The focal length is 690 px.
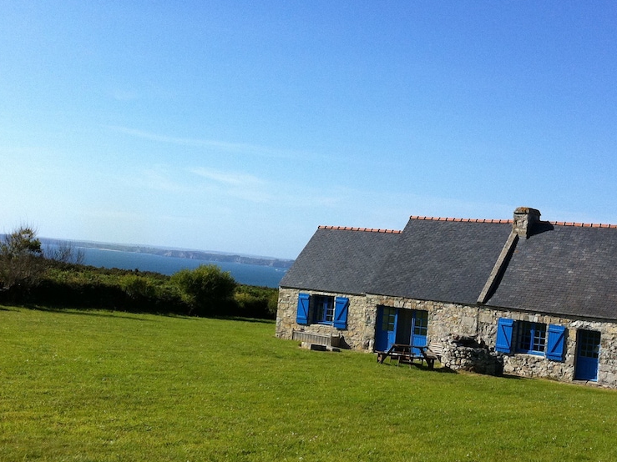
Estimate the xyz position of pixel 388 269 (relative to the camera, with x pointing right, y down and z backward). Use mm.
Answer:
(3223, 1561, -27251)

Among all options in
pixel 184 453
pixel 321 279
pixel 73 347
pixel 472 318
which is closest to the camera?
pixel 184 453

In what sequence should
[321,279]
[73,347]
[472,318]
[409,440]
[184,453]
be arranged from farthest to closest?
1. [321,279]
2. [472,318]
3. [73,347]
4. [409,440]
5. [184,453]

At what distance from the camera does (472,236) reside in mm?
26805

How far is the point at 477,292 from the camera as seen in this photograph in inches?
934

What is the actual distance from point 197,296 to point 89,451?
94.2 feet

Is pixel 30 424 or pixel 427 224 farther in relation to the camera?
pixel 427 224

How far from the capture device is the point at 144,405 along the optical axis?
12.0 m

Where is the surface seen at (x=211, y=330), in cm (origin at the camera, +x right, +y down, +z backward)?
(-391, 408, -2847)

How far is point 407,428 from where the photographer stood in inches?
462

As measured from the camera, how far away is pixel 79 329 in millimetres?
23512

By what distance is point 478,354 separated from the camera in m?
22.0

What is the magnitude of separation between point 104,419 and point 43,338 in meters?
9.68

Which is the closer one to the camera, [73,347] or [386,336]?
[73,347]

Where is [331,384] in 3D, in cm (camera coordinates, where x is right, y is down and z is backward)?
(56, 360, -1601)

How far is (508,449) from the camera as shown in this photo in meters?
10.5

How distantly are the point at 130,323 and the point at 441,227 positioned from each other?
43.4ft

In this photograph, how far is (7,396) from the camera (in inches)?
457

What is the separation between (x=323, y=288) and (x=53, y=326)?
1024cm

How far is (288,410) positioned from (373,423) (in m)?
1.57

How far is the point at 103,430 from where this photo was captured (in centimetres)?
1005

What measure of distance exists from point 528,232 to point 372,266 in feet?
21.6

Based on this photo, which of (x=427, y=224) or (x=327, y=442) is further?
(x=427, y=224)
